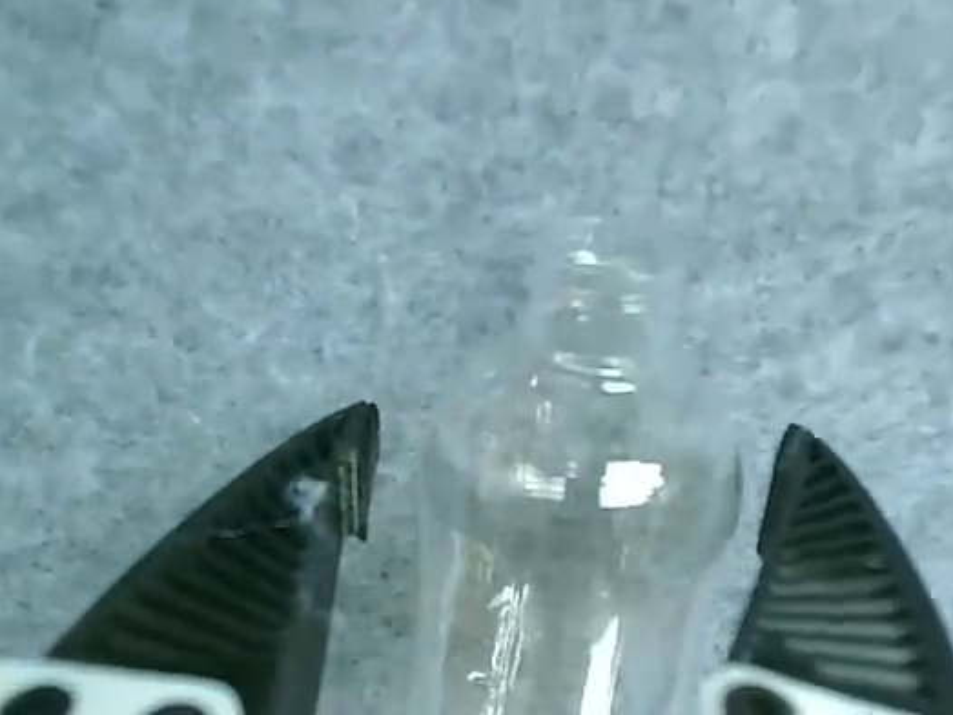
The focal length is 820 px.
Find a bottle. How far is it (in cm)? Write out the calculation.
Location: (574, 422)
Opposite edges: (423, 461), (737, 477)
Size in pixels = √((737 - 423)² + (477 - 461)²) = 314 px
True size ≈ 4.8 cm
Distance = focal length · true size / size in pixels = 820 · 4.8 / 314 = 12.5 cm
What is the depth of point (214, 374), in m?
0.127
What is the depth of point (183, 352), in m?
0.126
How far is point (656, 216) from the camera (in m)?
0.115
